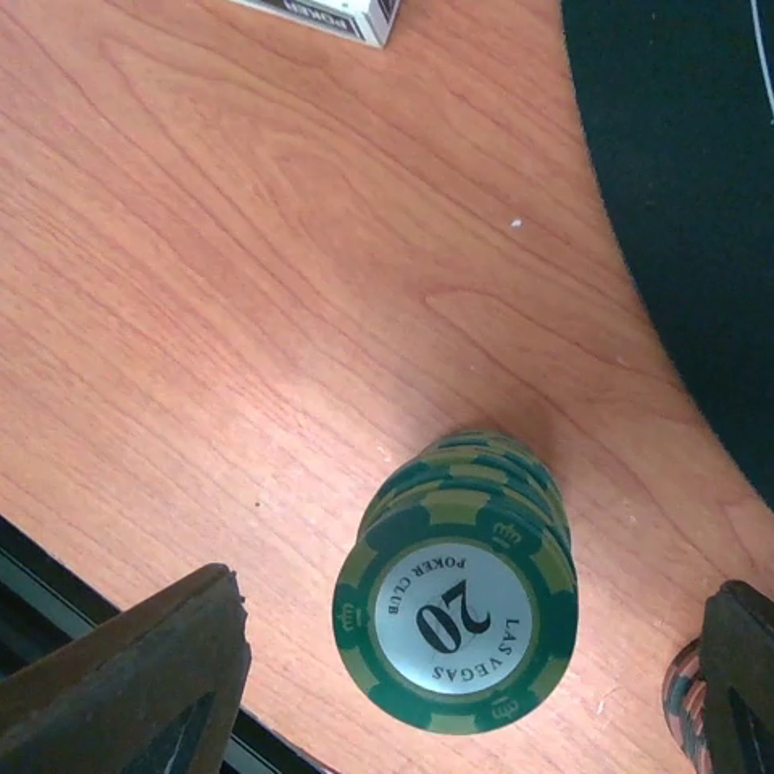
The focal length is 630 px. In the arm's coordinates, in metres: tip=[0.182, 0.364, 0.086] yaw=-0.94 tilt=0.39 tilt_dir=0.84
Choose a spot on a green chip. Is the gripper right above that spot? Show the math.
Green chip: at (455, 611)
Going straight down, the gripper lands at: (481, 596)
Offset right in the image ≈ -0.004 m
Offset up in the image ≈ -0.003 m
Image right, in the arm's axes = (cos(yaw), sin(yaw)) = (cos(-0.94), sin(-0.94)) = (0.590, -0.808)
Image up, in the arm's axes = (-sin(yaw), cos(yaw)) = (0.808, 0.590)
Move = offset right · image right + offset up · image up = -0.004 · (0.590, -0.808) + (-0.003) · (0.808, 0.590) = (-0.005, 0.001) m
Goal = tip + move = (0.182, 0.364) + (-0.005, 0.001) = (0.177, 0.365) m
Distance to move = √((-0.005)² + 0.001²) = 0.005 m
Lined up (within 0.02 m)? 0.005 < 0.02, so yes
